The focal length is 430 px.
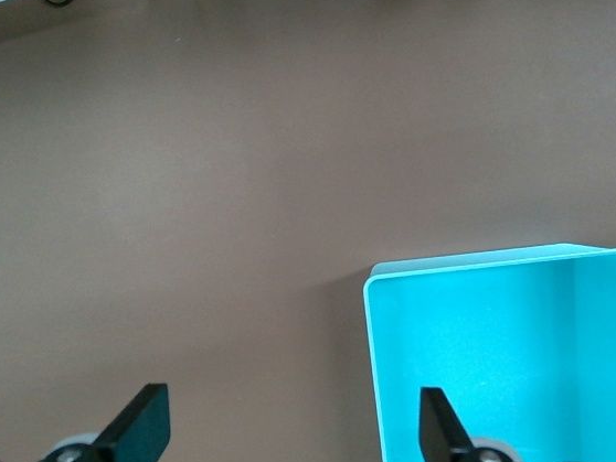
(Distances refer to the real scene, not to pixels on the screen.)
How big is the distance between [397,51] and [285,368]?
0.376 meters

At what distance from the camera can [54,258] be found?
52.2cm

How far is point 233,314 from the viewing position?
0.502 metres

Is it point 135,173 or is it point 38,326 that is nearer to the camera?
point 135,173

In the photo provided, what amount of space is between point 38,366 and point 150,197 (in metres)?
0.266

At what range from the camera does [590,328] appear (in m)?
0.418

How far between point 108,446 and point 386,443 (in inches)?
14.06

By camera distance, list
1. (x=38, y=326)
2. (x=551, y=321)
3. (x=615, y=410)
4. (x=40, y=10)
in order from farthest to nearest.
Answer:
(x=38, y=326), (x=40, y=10), (x=551, y=321), (x=615, y=410)

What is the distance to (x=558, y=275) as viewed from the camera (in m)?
0.445

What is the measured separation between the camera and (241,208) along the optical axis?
48.7cm

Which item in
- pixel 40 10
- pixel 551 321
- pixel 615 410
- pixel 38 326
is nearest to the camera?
pixel 615 410

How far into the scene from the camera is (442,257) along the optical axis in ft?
1.519

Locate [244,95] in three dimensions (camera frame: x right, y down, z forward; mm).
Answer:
(-69, -148, 471)

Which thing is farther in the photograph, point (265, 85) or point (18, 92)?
point (18, 92)

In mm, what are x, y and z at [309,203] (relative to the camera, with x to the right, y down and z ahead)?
(2, -30, 476)

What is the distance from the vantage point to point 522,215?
44.9cm

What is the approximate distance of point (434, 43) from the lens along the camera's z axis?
17.34 inches

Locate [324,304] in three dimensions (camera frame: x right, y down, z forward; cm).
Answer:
(1.9, 8.5, 48.7)

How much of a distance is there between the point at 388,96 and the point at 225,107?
177 millimetres

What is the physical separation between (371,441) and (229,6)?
51.9 centimetres

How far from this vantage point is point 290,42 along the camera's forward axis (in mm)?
459

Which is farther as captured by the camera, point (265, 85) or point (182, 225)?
point (182, 225)

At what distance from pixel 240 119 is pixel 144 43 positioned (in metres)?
0.135
